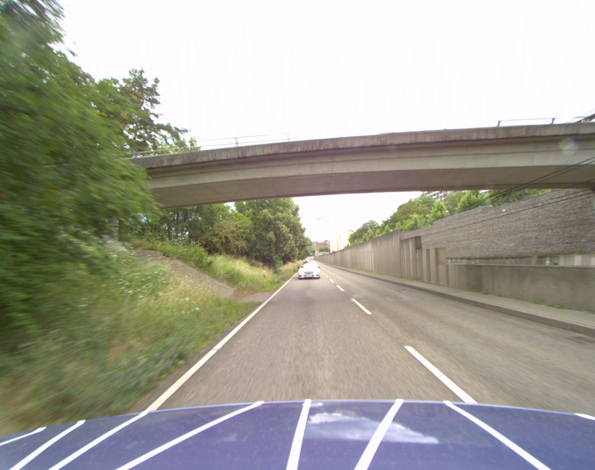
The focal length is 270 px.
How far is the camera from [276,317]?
8061 millimetres

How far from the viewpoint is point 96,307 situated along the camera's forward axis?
215 inches

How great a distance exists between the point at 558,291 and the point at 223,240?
22.1m

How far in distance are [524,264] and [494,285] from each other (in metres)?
13.6

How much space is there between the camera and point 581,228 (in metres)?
15.1

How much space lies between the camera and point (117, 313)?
5.46 m

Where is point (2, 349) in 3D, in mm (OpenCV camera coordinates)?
(-3770, 1469, 3499)

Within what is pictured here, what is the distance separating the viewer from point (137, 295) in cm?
761

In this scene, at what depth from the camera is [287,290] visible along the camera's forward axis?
51.0 feet

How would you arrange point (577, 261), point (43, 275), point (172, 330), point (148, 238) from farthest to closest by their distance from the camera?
point (148, 238)
point (577, 261)
point (172, 330)
point (43, 275)

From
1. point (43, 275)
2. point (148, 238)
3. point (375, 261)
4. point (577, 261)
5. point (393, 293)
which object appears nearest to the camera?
point (43, 275)

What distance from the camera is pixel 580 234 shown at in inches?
596

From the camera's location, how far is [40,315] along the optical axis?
3.75 metres

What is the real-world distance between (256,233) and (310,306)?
59.3ft

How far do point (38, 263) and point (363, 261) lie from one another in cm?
2943

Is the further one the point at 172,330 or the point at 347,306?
the point at 347,306

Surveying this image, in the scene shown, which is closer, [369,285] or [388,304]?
[388,304]

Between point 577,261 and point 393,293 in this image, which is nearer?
point 393,293

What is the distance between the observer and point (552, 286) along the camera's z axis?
6414mm

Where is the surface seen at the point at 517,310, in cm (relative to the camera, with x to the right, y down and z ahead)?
(589, 202, 684)

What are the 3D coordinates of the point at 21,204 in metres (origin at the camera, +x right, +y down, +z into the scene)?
(-4.23, -0.44, 4.44)

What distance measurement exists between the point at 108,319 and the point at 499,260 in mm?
25226

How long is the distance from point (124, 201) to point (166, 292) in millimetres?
3624
